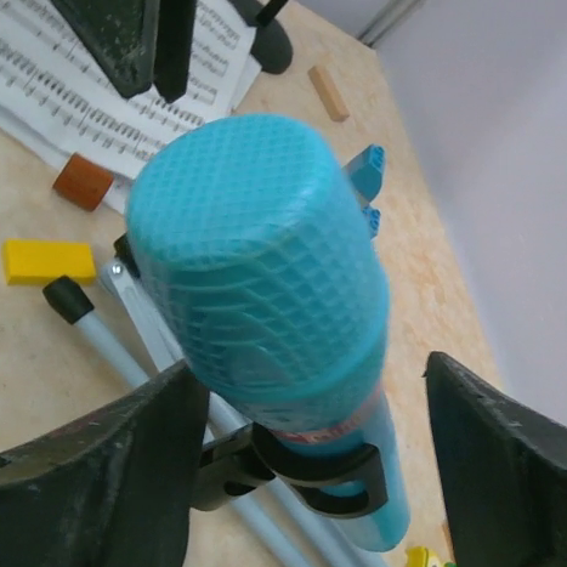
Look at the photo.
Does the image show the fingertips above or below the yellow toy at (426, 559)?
In the image, the fingertips are above the yellow toy at (426, 559).

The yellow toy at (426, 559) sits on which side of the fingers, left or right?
The yellow toy at (426, 559) lies to the gripper's right.

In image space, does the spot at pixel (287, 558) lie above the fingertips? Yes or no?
No.

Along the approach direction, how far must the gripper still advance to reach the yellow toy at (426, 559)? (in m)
The fingertips would draw even with the yellow toy at (426, 559) after a forward move of 0.031m.

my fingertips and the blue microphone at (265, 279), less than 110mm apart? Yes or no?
yes

